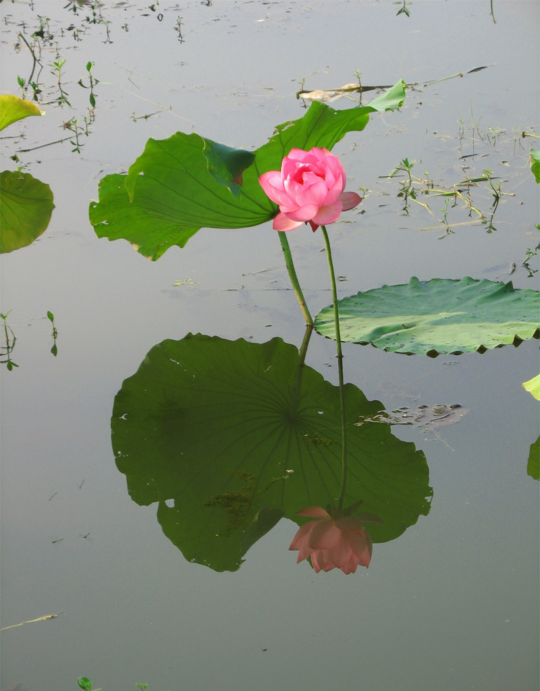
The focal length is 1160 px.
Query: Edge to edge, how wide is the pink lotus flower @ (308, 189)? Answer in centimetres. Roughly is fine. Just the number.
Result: 15
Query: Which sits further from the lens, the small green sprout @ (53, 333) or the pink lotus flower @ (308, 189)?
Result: small green sprout
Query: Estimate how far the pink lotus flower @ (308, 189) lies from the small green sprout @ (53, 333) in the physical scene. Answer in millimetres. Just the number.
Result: 674
